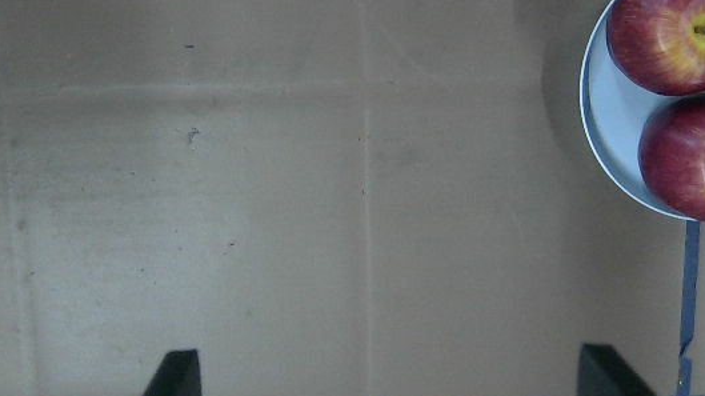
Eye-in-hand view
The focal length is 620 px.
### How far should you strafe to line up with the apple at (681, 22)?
Right 180 mm

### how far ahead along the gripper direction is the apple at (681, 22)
About 202 mm

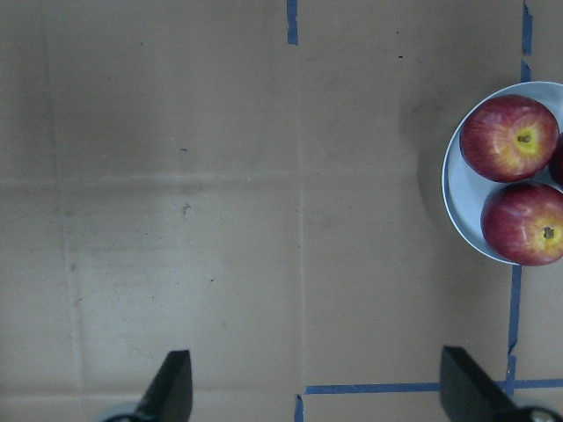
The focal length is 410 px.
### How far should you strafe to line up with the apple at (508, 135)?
Right 180 mm

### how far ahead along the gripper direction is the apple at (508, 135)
About 201 mm

